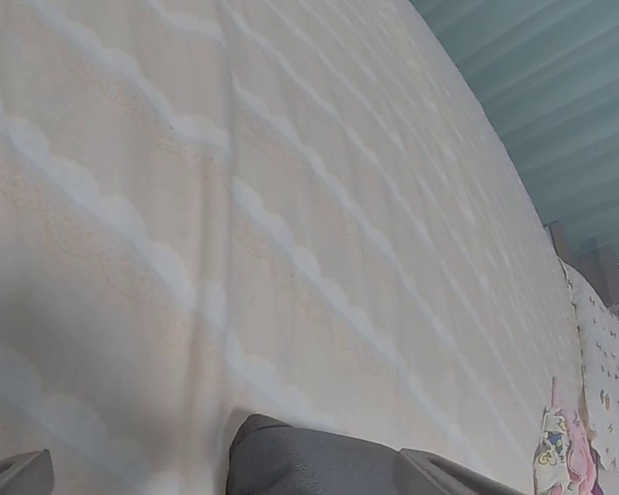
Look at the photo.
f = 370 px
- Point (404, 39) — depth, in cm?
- Roughly 67.9 centimeters
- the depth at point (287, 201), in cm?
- Roughly 23.3 centimeters
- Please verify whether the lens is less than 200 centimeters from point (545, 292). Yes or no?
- Yes
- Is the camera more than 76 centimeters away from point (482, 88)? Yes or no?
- Yes
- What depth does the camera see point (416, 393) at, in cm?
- Roughly 28.3 centimeters
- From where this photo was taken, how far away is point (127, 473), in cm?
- Roughly 11.2 centimeters
